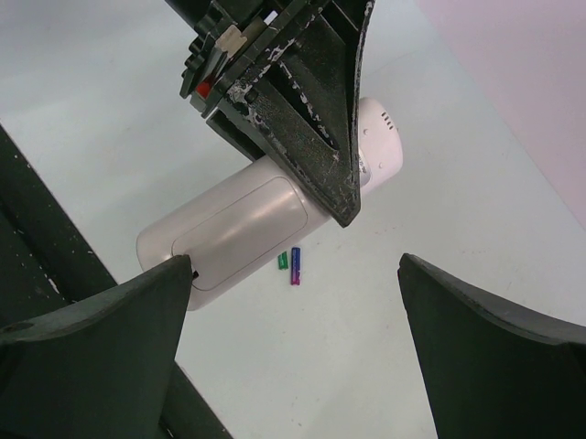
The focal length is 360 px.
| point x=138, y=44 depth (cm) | 41.5 |
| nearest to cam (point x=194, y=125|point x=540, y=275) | point x=194, y=125 |
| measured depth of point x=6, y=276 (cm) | 29.8 |
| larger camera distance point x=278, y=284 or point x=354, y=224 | point x=354, y=224 |
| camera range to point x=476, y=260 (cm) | 53.2 |
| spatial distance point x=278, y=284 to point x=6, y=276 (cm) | 24.6 |
